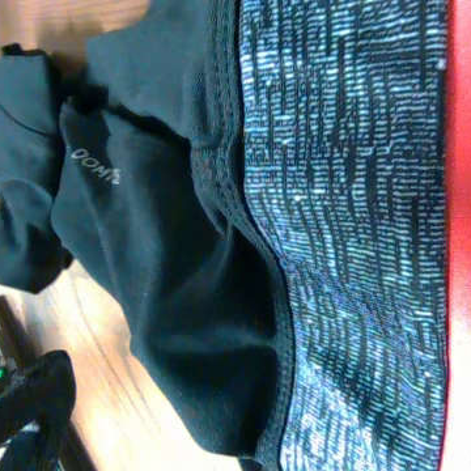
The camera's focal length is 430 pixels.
Which vertical way does the arm shift, in its camera's picture, to aim straight at the dark fabric located at (153, 207)? Format: JSON
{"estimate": "up"}
Looking down from my wrist, is the dark fabric located at (153, 207) off to my left? Format: JSON
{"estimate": true}
How much farther forward along the approach axis is the dark fabric located at (153, 207) than the fingertips? Report lengths in cm. Format: JSON
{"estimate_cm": 7}
